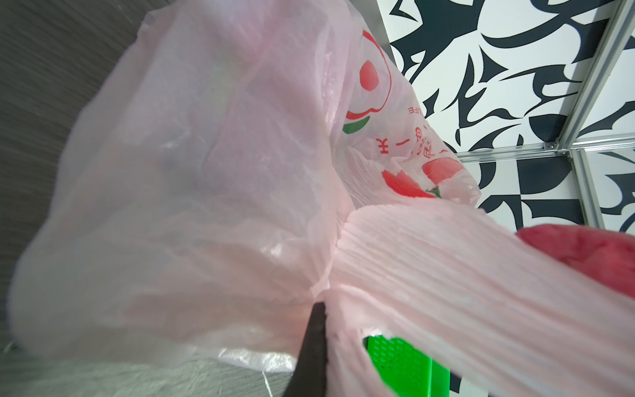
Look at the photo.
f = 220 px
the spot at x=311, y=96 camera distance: 10.9 cm
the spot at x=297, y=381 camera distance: 5.7 cm
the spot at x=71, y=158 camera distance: 9.5 cm
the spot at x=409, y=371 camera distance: 29.3 cm
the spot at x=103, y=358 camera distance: 10.5 cm
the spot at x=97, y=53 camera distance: 10.6 cm
